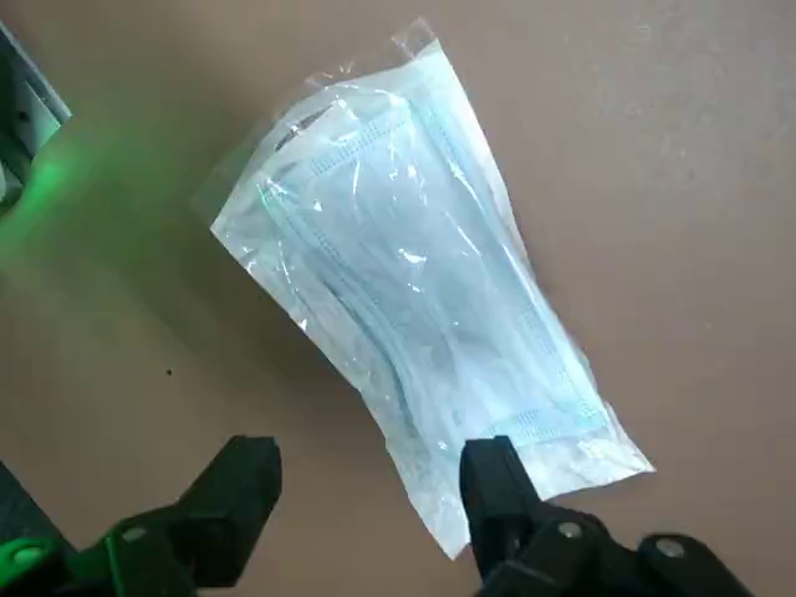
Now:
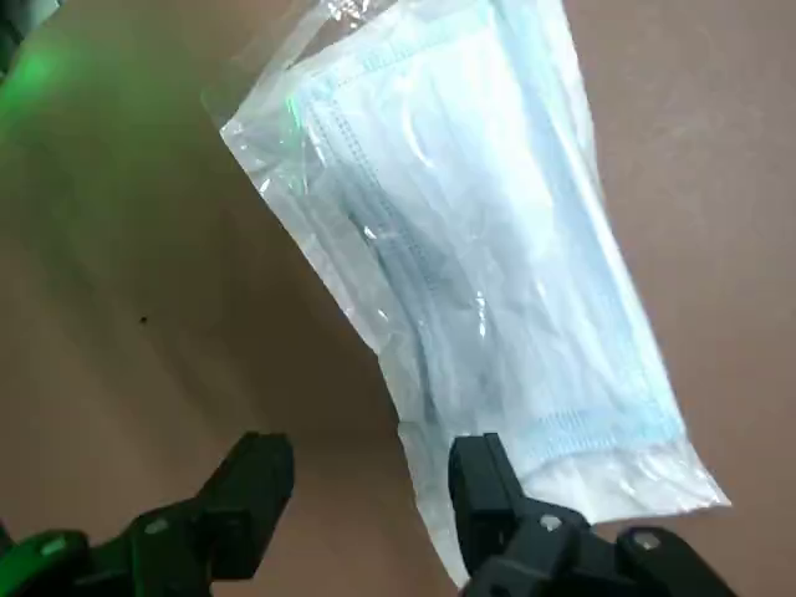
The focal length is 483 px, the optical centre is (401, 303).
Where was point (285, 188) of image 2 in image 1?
[268, 267]
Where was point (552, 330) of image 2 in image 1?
[496, 352]
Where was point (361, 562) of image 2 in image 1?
[379, 547]
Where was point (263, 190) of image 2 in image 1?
[250, 270]
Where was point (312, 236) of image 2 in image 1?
[296, 302]
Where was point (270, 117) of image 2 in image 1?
[249, 213]
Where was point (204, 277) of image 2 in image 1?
[217, 336]
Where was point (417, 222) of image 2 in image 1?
[377, 282]
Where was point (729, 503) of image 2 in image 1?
[653, 469]
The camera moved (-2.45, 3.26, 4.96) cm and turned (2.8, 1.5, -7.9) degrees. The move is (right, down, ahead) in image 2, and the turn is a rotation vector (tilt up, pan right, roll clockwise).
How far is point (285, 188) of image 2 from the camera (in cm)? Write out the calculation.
Same point in image 1: (268, 267)
Lens distortion: small
With the camera's turn undone = (268, 267) rotated by (-2.8, -1.5, 7.9) degrees = (259, 272)
Disparity in y = 272 - 188 = 84 px
Pixels from centre = 272 - 303 = -31 px
Depth = (focal length × move down - pixels from centre × move ahead) / disparity = (483 × 3.26 - (-31) × 4.96) / 84 = (1574.58 - (-153.76)) / 84 = 1728.34 / 84 = 20.6 cm
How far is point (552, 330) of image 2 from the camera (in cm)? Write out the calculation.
Same point in image 1: (496, 352)
Lens distortion: small
With the camera's turn undone = (496, 352) rotated by (-2.8, -1.5, 7.9) degrees = (474, 387)
Disparity in x = 474 - 552 = -78 px
Pixels from centre = 474 - 401 = 73 px
Depth = (focal length × move right - pixels from centre × move ahead) / disparity = (483 × (-2.45) - 73 × 4.96) / (-78) = (-1183.35 - 362.08) / (-78) = -1545.43 / (-78) = 19.8 cm
